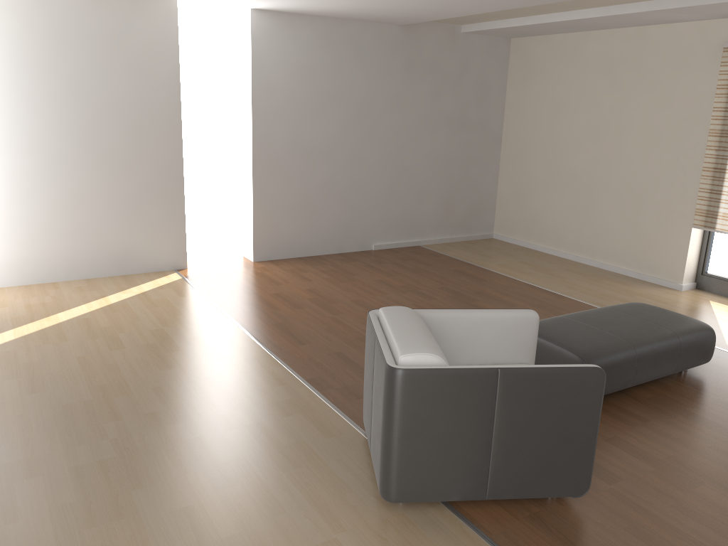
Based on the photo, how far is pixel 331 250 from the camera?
7.17m

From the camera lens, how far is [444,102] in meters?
7.49

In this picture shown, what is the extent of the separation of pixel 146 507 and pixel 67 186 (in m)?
3.83

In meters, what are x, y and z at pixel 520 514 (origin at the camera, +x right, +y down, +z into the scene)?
(0.66, 1.03, 2.68)

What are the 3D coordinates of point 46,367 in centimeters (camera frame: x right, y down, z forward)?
(-199, 59, 395)

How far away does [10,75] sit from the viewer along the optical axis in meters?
5.17

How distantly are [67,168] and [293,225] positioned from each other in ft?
7.51

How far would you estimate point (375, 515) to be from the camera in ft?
8.67

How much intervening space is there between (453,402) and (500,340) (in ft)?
2.71

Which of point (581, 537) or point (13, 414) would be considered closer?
point (581, 537)

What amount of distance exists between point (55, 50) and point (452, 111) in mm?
4316

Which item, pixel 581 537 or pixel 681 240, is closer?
pixel 581 537

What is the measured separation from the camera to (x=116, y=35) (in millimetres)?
5506

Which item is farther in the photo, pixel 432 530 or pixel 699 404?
pixel 699 404

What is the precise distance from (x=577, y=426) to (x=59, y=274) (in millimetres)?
4832

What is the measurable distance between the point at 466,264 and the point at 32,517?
5.13 meters

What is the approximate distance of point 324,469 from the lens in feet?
9.70

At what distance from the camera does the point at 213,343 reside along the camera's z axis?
4439 millimetres

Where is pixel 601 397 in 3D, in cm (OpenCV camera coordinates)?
(98, 51, 262)

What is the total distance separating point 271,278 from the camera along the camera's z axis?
611 cm

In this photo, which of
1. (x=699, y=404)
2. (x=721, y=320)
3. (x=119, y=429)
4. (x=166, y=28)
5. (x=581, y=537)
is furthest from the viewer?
(x=166, y=28)

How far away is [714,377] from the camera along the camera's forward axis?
416cm

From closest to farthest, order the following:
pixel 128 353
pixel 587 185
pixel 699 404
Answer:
1. pixel 699 404
2. pixel 128 353
3. pixel 587 185
